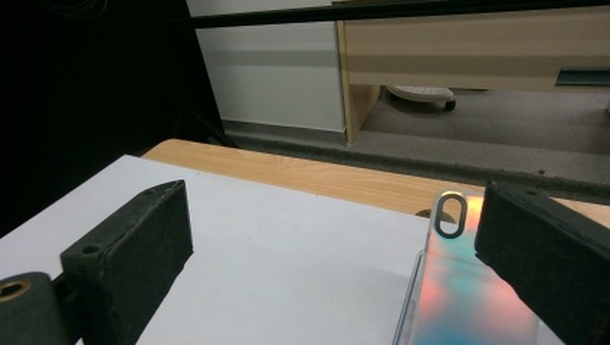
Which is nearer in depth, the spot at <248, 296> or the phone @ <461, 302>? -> the phone @ <461, 302>
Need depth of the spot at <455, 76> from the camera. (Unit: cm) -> approx. 121.9 centimeters
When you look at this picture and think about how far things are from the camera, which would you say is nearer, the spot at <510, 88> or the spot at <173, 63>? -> the spot at <510, 88>
